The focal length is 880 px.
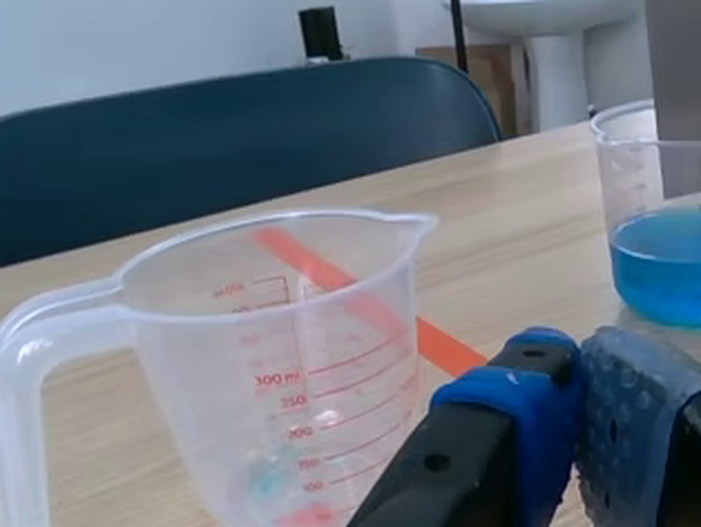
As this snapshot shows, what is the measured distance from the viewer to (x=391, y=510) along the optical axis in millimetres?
80

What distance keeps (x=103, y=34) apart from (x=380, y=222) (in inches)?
82.66

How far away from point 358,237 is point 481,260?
20.4 cm

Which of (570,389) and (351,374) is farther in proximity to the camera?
(351,374)

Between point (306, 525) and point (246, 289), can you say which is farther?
point (246, 289)

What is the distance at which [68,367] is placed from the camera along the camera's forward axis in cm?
44.1

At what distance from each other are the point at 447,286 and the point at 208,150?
341 millimetres

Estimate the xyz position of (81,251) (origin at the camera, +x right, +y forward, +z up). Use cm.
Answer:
(-17.4, 61.8, 0.6)

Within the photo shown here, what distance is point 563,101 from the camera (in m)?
2.50

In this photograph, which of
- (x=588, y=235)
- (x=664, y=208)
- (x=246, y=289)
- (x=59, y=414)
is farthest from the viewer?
(x=588, y=235)

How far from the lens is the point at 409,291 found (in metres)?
0.26

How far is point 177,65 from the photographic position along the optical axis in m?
2.34

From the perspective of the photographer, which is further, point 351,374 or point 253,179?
point 253,179

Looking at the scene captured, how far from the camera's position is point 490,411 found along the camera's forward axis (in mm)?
99

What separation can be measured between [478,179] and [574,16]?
5.999 feet

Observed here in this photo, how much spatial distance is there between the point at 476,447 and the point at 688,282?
301 mm

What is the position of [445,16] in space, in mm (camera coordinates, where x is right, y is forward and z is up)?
(284, 2656, 713)

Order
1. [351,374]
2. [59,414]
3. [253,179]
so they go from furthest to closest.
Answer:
[253,179], [59,414], [351,374]

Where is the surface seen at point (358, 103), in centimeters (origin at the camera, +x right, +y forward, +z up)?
(0.9, 77.3, 13.3)

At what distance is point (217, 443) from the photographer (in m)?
0.26

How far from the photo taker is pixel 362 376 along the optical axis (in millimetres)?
253

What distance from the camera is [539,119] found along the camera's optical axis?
253.9 centimetres
